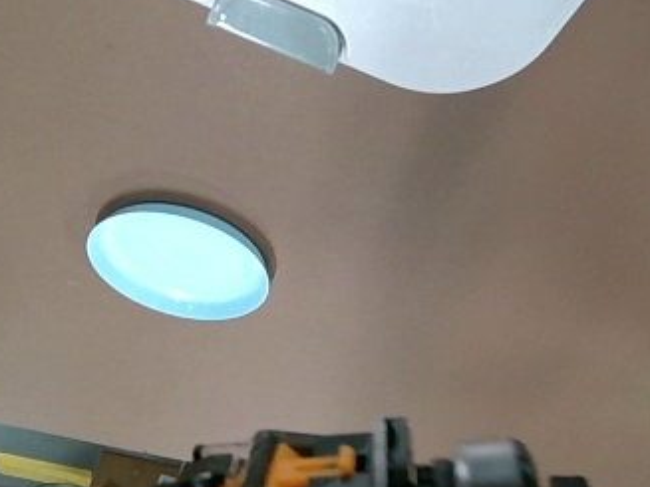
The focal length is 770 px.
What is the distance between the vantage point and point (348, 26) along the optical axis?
1.199ft

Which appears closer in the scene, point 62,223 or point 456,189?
point 456,189

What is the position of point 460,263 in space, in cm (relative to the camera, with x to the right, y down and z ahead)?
(13.4, 2.0, 75.3)

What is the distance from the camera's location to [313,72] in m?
0.592

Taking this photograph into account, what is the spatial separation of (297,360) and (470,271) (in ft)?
0.979

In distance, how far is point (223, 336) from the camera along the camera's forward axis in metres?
0.951

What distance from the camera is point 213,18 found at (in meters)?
0.374

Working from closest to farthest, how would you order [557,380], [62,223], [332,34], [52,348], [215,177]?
[332,34] < [215,177] < [62,223] < [557,380] < [52,348]

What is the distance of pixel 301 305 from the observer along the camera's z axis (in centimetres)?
86.4

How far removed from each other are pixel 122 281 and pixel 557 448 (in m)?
0.628

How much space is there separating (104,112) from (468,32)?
15.86 inches

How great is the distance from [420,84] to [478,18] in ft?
0.164

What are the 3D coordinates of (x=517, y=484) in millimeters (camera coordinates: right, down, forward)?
(34, 42, 133)

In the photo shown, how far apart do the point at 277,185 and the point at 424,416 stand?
0.473m

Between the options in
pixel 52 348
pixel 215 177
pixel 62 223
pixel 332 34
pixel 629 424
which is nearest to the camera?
pixel 332 34

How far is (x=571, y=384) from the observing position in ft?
2.975

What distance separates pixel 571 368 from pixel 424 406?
220mm

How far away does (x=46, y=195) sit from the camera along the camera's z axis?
2.557 ft

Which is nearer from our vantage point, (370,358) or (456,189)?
(456,189)

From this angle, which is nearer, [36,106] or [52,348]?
[36,106]

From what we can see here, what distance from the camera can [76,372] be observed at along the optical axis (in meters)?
1.093

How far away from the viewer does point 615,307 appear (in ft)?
2.516

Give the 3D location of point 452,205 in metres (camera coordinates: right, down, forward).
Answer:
(0.115, -0.034, 0.686)
